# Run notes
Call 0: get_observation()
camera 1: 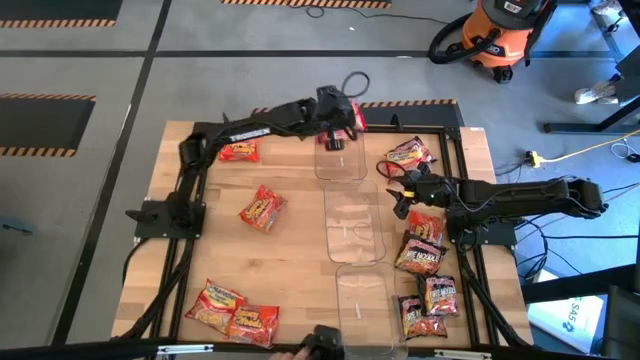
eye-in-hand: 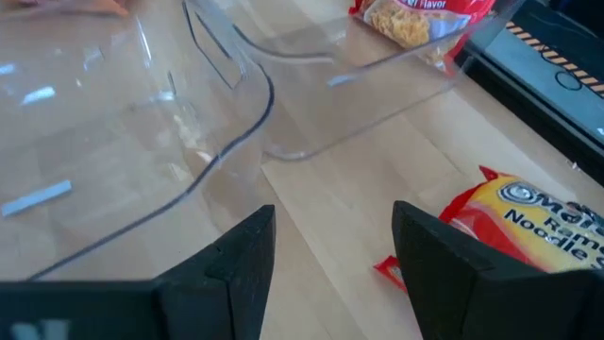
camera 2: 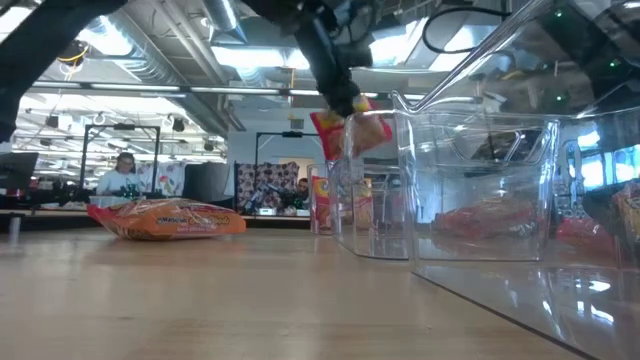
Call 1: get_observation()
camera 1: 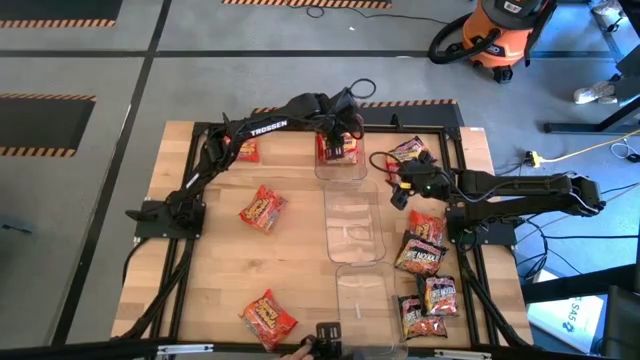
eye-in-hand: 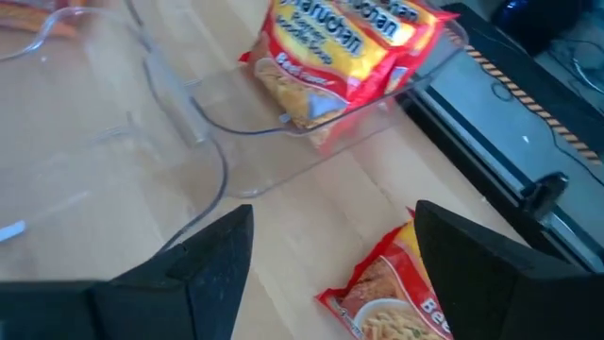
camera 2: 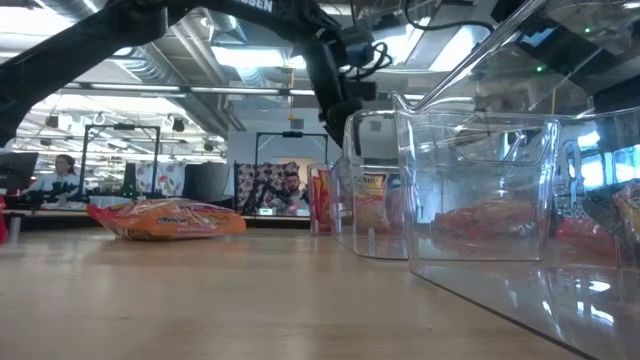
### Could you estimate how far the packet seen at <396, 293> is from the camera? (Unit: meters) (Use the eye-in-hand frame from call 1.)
0.20 metres.

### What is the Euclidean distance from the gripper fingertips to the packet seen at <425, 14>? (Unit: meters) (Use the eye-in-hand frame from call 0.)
Distance is 0.27 metres.

